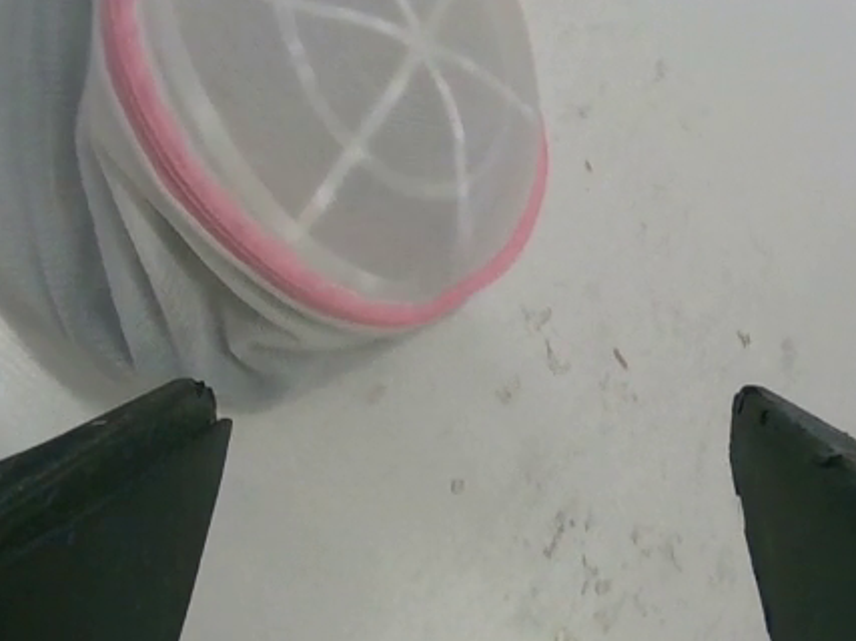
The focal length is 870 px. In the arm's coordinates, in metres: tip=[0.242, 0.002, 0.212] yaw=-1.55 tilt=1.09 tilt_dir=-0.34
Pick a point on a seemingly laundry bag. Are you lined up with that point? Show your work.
Seemingly laundry bag: at (247, 103)
Spot straight below the gripper: (175, 389)
Error right in the picture ≈ -0.016 m (measured in the arm's xy plane; from this camera angle, the point appears right of the landing spot)
Error up in the picture ≈ 0.071 m
Picture right, in the arm's axes = (cos(yaw), sin(yaw)) = (cos(-1.55), sin(-1.55)) = (0.021, -1.000)
Picture up, in the arm's axes = (-sin(yaw), cos(yaw)) = (1.000, 0.021)
Move = error right * picture right + error up * picture up = -0.016 * (0.021, -1.000) + 0.071 * (1.000, 0.021) = (0.071, 0.017) m
New position = tip + move = (0.242, 0.002) + (0.071, 0.017) = (0.313, 0.019) m
Length of the move = sqrt(0.071^2 + 0.017^2) = 0.073 m
Lined up (within 0.02 m)? 0.073 >= 0.02, so no
